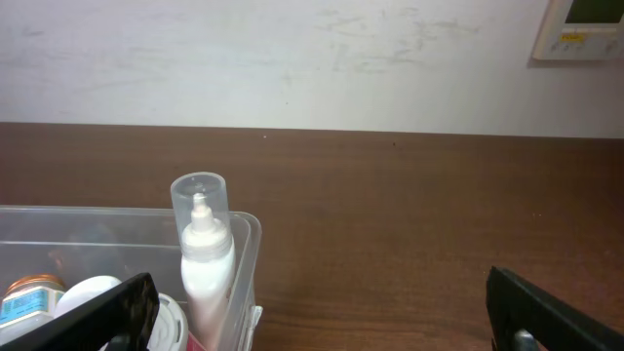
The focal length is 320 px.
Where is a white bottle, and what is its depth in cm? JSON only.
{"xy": [209, 258], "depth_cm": 18.5}
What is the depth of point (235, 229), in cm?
22.6
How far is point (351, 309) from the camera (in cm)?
27.8
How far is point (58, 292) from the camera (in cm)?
24.9
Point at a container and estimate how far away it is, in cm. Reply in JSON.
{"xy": [81, 243], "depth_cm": 25.1}
